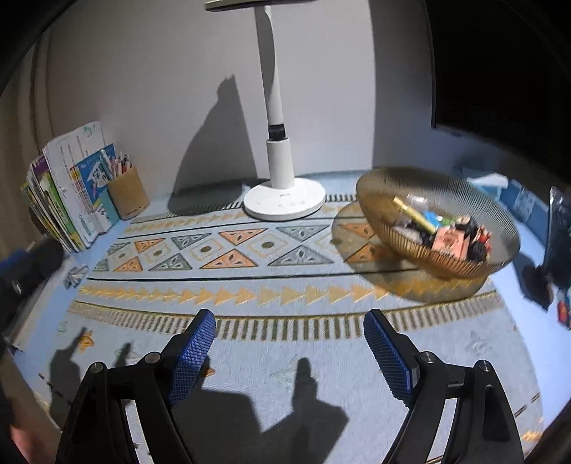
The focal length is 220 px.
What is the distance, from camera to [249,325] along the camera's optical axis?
0.221 metres

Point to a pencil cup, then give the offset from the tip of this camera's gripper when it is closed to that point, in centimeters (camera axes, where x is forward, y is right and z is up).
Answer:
(127, 198), offset (31.3, -41.0, 17.6)

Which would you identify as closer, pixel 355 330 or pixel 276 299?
pixel 355 330

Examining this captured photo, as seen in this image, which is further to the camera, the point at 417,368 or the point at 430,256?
the point at 430,256

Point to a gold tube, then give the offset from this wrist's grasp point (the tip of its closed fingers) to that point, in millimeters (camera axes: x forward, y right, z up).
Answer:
(414,213), offset (152, 184, 94)

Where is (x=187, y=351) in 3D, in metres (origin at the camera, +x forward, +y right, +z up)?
(0.076, -0.040, -0.039)

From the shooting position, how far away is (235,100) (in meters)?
0.374

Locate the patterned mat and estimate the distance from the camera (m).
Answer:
(249,296), 0.252 m

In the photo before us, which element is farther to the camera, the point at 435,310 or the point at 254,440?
the point at 435,310

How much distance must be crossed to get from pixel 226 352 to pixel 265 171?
1.328ft

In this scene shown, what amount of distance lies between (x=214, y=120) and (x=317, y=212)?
0.306 m

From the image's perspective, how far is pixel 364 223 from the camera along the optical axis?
1.123 feet

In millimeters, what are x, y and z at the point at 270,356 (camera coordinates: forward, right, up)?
(192, -16, -98)

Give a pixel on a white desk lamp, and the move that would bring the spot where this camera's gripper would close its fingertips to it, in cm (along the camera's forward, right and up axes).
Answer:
(283, 199), offset (26.3, -0.9, 13.4)

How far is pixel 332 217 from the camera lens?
1.193 ft

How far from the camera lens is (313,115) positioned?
393 mm

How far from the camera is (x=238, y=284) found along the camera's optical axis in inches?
10.56

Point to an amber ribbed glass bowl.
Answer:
(443,268)

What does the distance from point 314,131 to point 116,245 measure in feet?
1.627

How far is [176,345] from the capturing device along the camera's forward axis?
76 millimetres

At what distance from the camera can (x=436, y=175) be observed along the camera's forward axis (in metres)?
0.331

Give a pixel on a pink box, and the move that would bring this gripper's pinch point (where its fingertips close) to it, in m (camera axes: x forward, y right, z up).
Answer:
[451, 243], offset (0.099, 0.211, 0.050)

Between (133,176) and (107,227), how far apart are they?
0.155m
